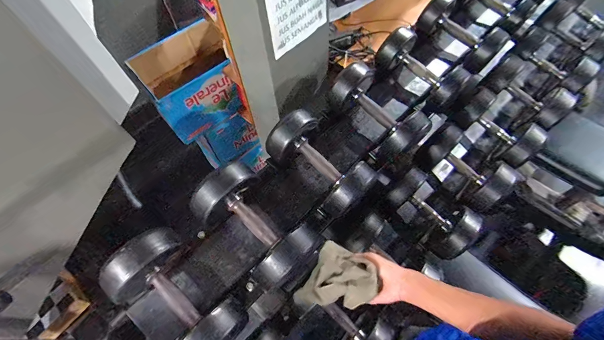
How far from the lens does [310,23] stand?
2.762 feet

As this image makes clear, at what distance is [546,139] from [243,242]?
1.04 metres

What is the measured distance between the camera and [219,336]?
0.54 metres

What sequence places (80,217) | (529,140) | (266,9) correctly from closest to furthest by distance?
(266,9) → (80,217) → (529,140)

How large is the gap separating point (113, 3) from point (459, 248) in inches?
83.63

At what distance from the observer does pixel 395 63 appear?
88.1 centimetres

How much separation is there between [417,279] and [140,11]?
2.09m

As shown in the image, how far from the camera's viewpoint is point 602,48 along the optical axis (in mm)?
1363

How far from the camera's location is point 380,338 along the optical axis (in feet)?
2.58

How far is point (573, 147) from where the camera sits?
139.4 cm

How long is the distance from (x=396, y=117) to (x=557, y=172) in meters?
0.89

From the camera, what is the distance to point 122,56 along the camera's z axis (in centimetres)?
186.5

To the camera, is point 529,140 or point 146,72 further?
point 146,72

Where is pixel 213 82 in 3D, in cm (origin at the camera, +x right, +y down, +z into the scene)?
(-33.6, -33.1, 113.5)

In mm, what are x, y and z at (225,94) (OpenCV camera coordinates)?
(-305, -303, 1205)

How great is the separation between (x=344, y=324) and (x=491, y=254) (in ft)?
4.16

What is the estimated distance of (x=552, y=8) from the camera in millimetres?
1356

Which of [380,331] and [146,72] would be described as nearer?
[380,331]

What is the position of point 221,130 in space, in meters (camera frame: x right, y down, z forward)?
(-0.362, -0.179, 1.347)

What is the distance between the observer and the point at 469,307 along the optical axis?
1.577 ft

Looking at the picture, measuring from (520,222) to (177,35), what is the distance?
74.80 inches

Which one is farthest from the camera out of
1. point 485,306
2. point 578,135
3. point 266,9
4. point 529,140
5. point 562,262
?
point 562,262
